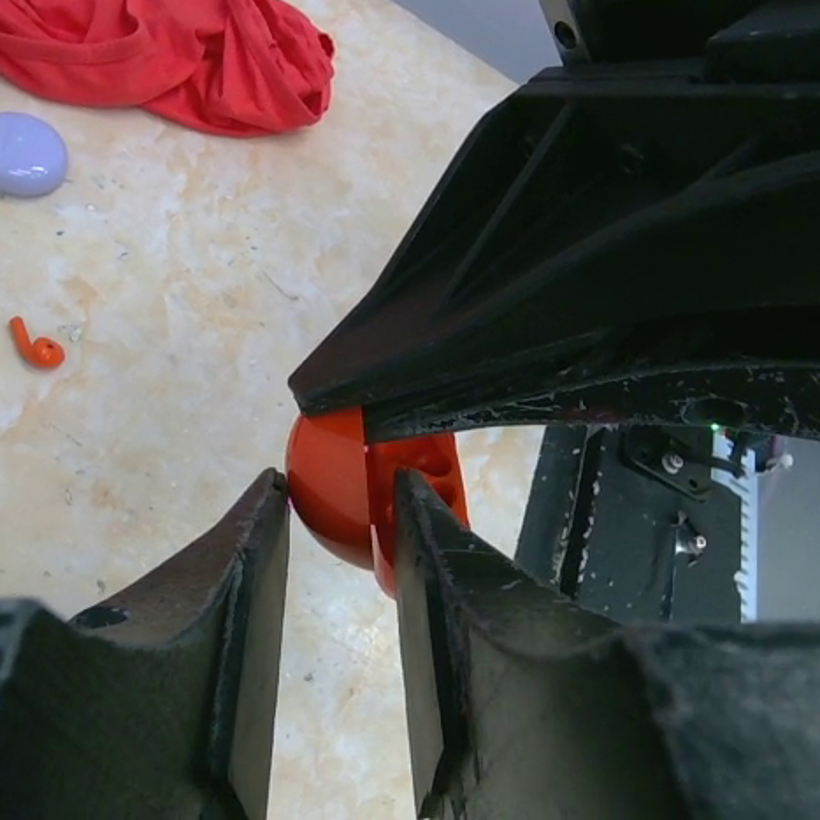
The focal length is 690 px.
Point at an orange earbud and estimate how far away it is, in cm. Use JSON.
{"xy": [44, 353], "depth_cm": 32.3}
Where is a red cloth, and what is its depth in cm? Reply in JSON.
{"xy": [206, 51], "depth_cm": 43.6}
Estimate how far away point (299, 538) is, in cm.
34.1
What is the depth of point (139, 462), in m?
0.327
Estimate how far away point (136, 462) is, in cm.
32.6
